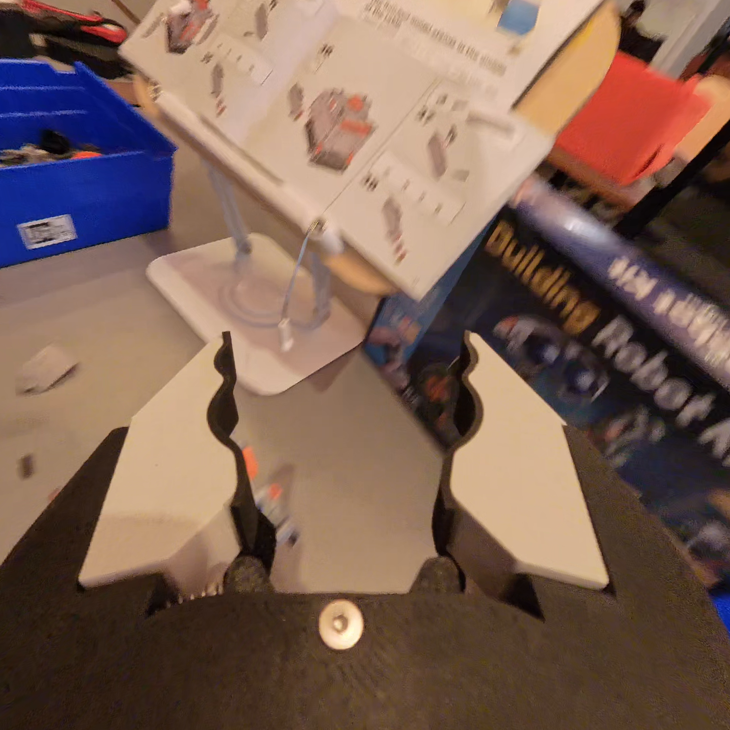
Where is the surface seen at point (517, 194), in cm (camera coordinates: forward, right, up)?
(26.4, 10.3, 11.7)

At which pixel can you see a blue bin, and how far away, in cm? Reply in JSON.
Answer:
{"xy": [36, 193], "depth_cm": 32.7}

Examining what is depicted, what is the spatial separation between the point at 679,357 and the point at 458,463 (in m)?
0.20

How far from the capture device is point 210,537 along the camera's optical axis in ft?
0.21

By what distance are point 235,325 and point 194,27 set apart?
257mm

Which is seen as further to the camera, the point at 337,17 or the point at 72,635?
the point at 337,17

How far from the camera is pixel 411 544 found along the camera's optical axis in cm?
32.2

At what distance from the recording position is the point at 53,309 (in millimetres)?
344

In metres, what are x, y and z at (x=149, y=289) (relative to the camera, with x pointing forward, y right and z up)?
(0.396, -0.239, 0.082)

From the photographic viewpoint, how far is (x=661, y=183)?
45.74 inches

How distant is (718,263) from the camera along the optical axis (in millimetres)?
1062

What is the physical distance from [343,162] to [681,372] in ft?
0.80

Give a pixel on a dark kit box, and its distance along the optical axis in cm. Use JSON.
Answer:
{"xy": [598, 381], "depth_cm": 24.7}

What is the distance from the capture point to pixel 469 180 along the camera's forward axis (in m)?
0.24

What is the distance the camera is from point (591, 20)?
0.808 ft

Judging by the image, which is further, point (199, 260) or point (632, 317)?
point (199, 260)

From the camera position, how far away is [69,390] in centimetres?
30.4

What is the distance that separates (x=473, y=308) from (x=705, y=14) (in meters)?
7.38

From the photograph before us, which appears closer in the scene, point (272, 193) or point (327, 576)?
point (272, 193)
